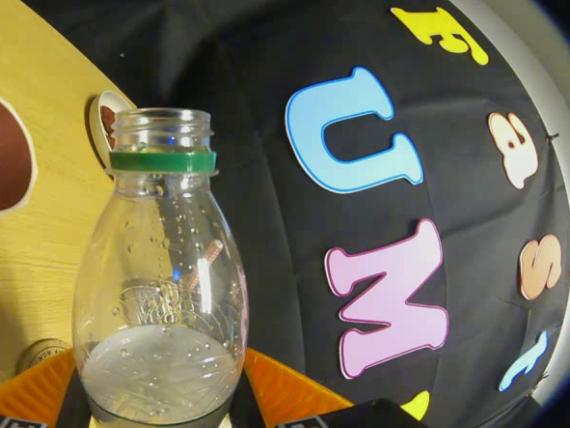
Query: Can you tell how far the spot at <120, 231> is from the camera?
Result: 3.2 inches from the camera.
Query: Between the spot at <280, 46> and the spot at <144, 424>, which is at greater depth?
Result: My answer is the spot at <280, 46>.
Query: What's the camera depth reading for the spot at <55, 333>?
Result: Looks like 10.2 inches.
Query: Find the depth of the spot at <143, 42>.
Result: It's about 29.2 inches away.
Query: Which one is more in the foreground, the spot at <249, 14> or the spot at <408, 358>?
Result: I'd say the spot at <408, 358>.
